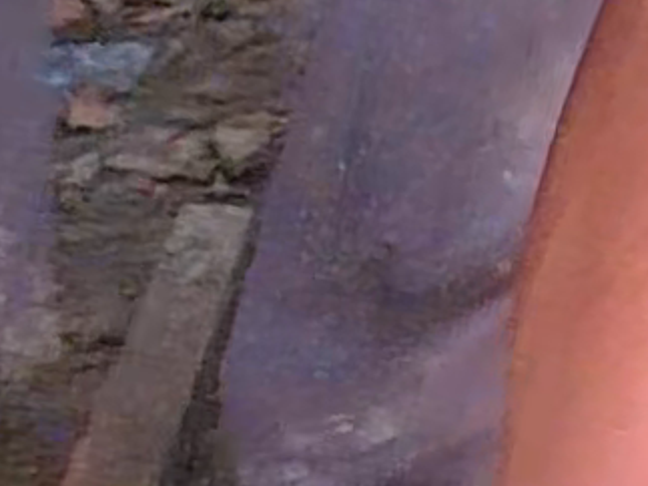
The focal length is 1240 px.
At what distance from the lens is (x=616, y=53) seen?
0.30 m

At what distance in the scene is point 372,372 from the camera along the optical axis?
621mm

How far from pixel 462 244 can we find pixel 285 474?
0.598 feet

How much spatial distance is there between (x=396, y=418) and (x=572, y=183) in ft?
1.09

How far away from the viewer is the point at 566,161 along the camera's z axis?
0.31m

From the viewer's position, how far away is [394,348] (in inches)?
23.99

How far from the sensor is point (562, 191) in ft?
1.01

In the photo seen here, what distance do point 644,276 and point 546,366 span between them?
0.119ft

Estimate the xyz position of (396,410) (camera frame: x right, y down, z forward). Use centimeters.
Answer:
(3.6, 8.4, 61.9)

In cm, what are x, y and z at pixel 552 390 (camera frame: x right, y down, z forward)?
(5.6, 3.6, 30.0)

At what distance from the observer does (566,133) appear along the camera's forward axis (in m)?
0.31

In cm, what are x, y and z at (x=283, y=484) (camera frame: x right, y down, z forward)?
(-2.1, 13.0, 67.2)

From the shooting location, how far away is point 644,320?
28.3 cm

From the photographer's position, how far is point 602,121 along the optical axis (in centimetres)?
29.9

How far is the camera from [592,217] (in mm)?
297
